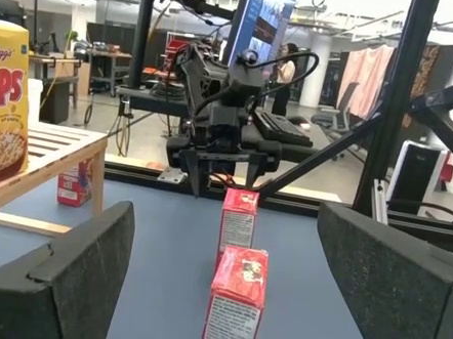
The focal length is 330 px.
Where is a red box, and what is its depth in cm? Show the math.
Location: (237, 303)
Endpoints: (211, 290), (264, 300)
Size in the image = sqrt((264 - 211)^2 + (300 - 290)^2) = 54 px
Physical size: about 4.1 cm
Distance = focal length * physical size / size in the image = 330 * 4.1 / 54 = 25.1 cm
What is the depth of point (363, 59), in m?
4.728
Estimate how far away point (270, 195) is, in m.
0.733
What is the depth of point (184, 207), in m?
0.676
